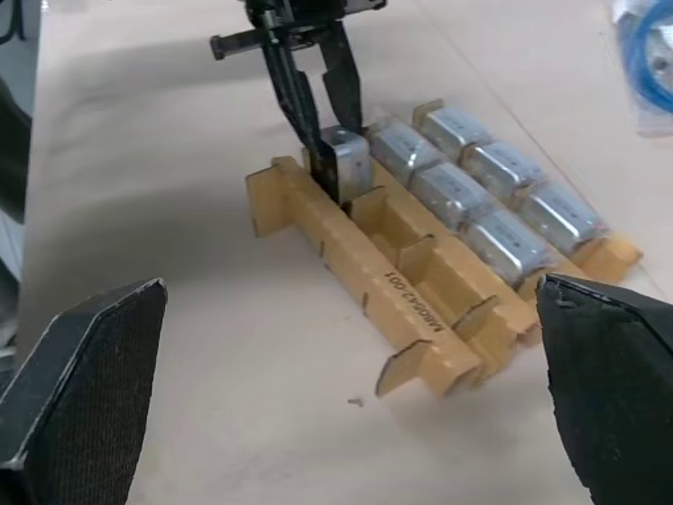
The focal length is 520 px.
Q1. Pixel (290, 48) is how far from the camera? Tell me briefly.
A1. 29.9 centimeters, roughly.

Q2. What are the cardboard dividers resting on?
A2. A pale tabletop

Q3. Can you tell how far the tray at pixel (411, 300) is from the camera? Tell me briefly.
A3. It's roughly 27.9 centimeters from the lens.

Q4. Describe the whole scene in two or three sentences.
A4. A pale work surface holds cardboard dividers, some of them filled with shiny metal parts. Another black gripper reaches in from the top, and a blue coil lies near the upper right corner. Two dark gripper fingers frame the view at the left and right edges.

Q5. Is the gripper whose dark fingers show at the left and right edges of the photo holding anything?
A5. No, there is nothing between its two fingers but open table and the scene beyond.

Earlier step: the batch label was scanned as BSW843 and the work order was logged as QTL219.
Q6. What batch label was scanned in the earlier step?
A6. The batch label scanned was BSW843.

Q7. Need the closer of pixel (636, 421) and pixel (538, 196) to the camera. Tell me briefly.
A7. Pixel (636, 421), by the look of it.

